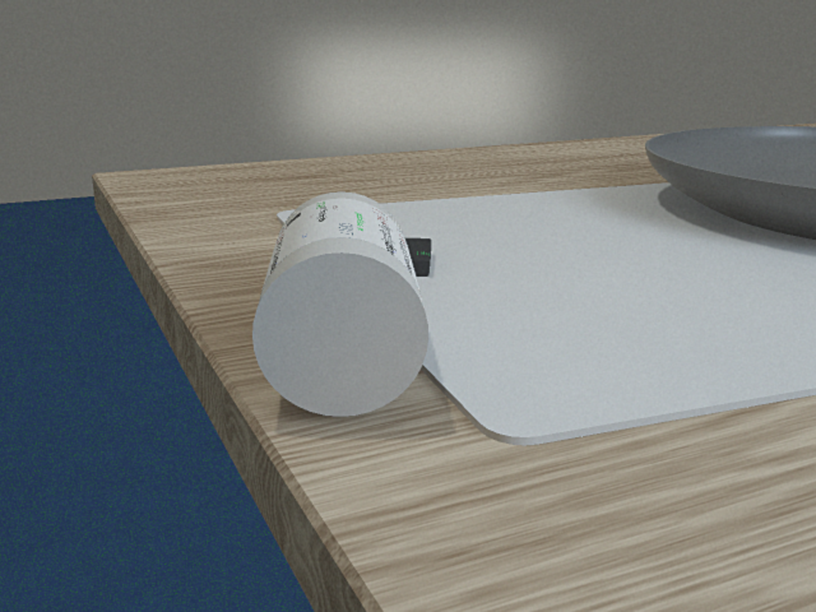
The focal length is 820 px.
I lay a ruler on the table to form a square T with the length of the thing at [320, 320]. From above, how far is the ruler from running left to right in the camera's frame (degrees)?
5°
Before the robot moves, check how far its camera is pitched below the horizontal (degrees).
20°
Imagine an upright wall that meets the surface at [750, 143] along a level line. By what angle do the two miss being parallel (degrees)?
41°
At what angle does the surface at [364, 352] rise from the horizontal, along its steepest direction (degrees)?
90°
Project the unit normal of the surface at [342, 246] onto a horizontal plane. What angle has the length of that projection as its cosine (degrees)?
88°
